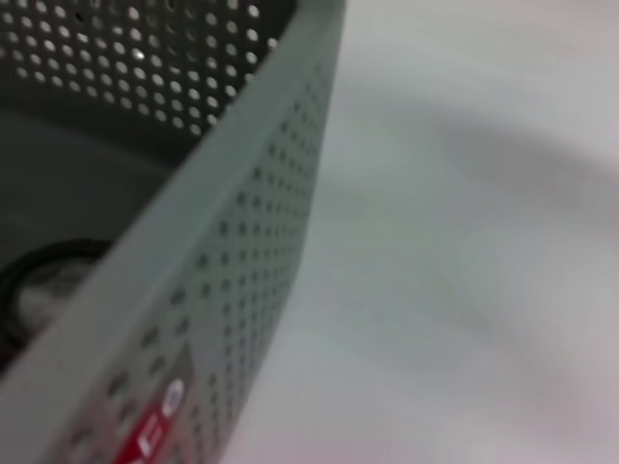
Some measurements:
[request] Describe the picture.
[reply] A blurry close-up shows a grey-green basket with small round holes and a red label with white lettering, with a dark curved object inside, on a pale whitish surface.
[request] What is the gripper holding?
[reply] No gripper fingers are visible, so nothing can be seen being held.
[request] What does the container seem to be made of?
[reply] It seems to be made of plastic.
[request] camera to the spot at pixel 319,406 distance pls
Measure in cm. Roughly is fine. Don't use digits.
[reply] Twenty-four centimetres.
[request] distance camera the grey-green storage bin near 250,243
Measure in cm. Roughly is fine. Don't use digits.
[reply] Sixteen centimetres.
